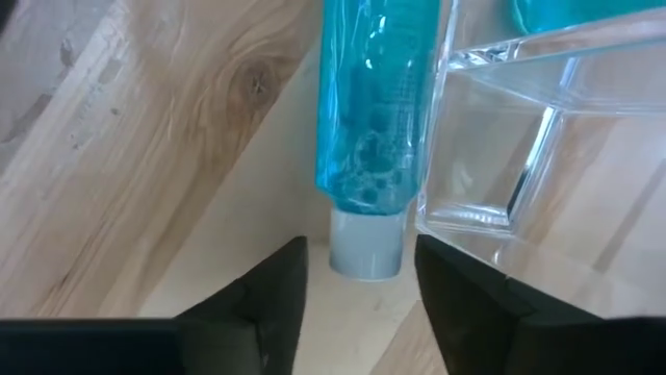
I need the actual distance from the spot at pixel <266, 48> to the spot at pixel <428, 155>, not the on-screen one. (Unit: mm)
Approximately 65 millimeters.
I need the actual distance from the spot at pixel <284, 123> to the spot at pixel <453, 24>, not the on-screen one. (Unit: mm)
Approximately 67 millimeters.
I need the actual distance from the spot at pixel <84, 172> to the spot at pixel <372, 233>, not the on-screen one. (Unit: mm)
Approximately 77 millimeters.
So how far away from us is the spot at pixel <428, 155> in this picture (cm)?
The spot at pixel <428, 155> sits about 12.1 centimeters away.
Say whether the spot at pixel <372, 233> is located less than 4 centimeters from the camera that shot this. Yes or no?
No
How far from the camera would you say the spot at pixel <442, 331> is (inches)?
Estimated at 3.4 inches.
